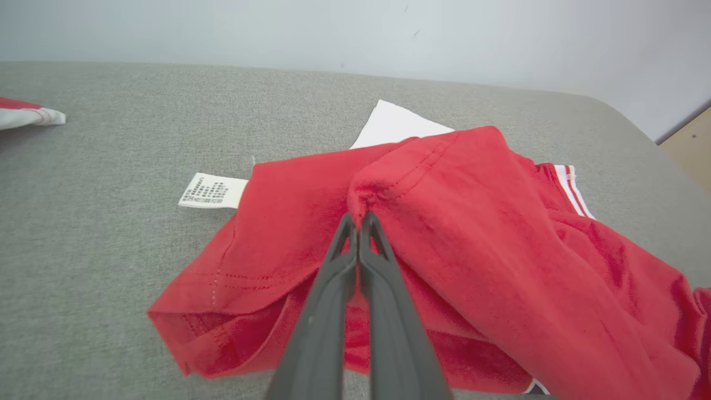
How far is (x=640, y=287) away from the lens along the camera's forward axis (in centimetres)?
17.4

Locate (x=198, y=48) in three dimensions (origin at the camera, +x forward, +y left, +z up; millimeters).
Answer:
(392, 226, 210)

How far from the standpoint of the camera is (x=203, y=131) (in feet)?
0.673

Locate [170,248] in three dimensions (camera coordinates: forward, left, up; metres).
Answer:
(0.149, 0.101, -0.031)

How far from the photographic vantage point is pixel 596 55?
0.595 m

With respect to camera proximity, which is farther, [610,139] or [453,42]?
[453,42]

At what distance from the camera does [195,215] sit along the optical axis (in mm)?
163

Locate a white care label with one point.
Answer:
[212, 190]

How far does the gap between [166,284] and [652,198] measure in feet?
1.583

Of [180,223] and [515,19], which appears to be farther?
[515,19]

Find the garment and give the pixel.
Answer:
(472, 221)

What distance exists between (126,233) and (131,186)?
3.3 centimetres

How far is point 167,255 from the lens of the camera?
5.76 inches

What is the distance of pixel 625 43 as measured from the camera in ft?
1.918

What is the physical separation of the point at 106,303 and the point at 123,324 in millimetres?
15

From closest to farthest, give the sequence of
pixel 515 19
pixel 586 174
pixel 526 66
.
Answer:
1. pixel 586 174
2. pixel 515 19
3. pixel 526 66

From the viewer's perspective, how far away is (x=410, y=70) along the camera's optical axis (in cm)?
51.3

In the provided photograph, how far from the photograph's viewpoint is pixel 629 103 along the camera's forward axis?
0.775 m

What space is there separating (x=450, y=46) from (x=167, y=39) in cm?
45.9
